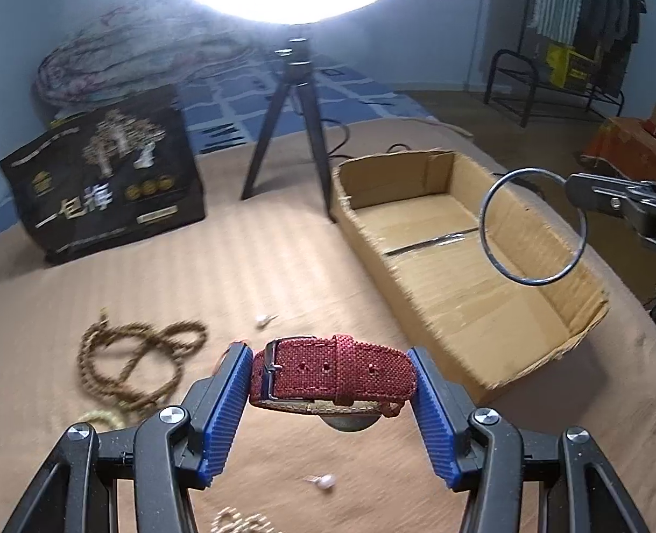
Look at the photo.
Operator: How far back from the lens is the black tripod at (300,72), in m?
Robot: 0.301 m
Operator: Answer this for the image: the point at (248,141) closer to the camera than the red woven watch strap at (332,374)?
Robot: No
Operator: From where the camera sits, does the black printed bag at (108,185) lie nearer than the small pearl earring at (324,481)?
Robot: No
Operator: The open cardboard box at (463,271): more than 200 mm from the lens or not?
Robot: Yes
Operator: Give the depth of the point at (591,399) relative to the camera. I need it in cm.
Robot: 21.6 cm
